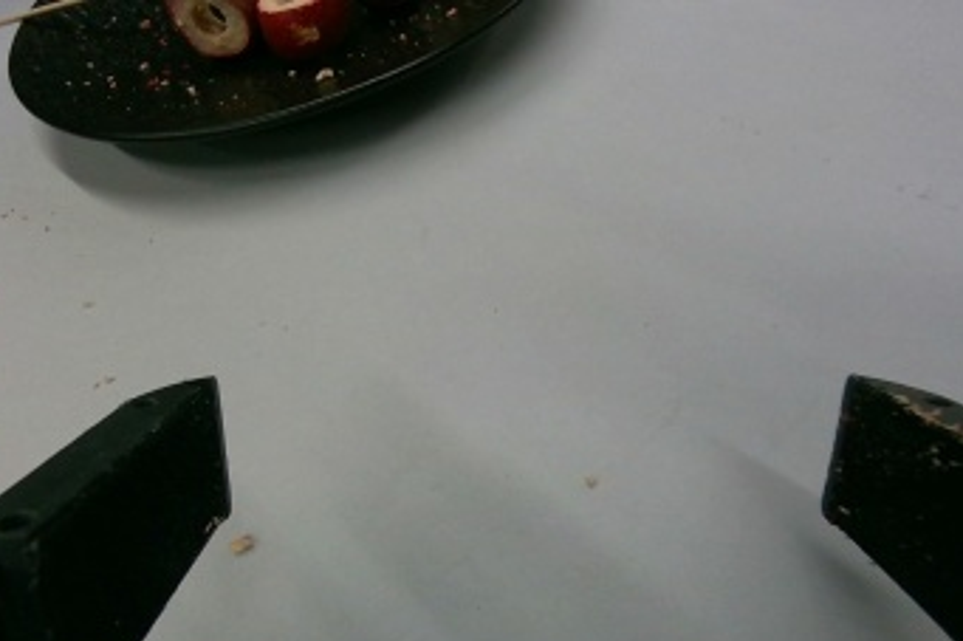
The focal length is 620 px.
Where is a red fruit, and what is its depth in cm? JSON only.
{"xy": [292, 29], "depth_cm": 19.3}
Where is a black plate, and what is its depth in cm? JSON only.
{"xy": [114, 77], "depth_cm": 20.9}
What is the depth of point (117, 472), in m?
0.07
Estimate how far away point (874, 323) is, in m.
0.12
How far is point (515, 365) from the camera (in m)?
0.13
